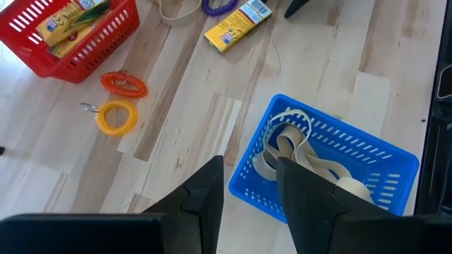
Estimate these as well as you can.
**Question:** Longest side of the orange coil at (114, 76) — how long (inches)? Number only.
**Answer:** 2.5

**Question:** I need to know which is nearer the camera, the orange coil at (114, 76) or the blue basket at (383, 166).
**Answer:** blue basket

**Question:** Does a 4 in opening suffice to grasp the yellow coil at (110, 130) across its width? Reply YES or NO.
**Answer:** YES

